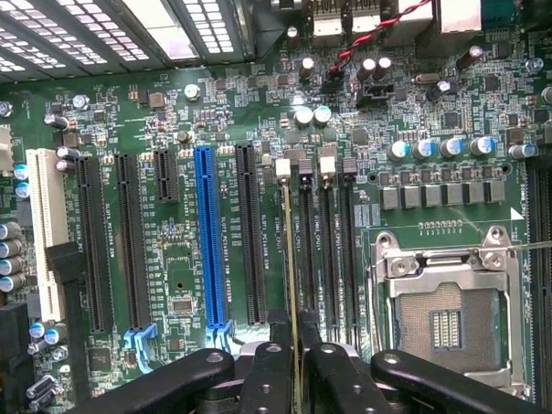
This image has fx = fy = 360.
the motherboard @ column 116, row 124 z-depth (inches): 7.3
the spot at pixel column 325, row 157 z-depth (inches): 6.5
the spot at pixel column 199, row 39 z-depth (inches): 6.1
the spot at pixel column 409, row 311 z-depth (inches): 7.2
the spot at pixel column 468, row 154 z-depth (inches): 7.2
